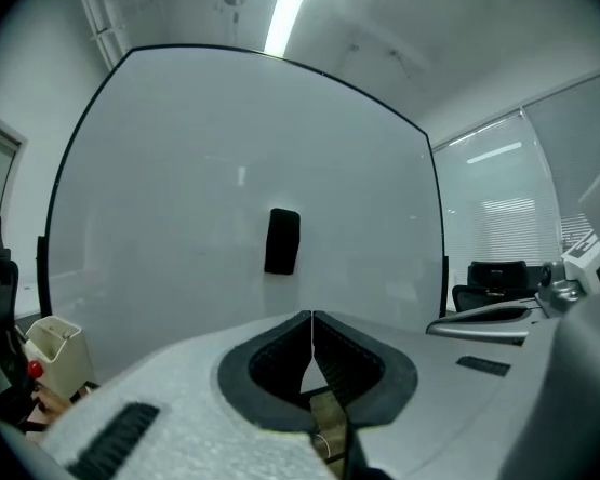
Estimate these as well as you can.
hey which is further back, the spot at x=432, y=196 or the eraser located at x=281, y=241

spot at x=432, y=196

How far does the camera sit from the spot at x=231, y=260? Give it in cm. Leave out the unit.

26.8

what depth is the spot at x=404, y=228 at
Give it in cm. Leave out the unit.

42.5

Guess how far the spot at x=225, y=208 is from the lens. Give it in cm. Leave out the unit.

26.9

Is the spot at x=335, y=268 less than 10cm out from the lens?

no

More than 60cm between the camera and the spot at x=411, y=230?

no

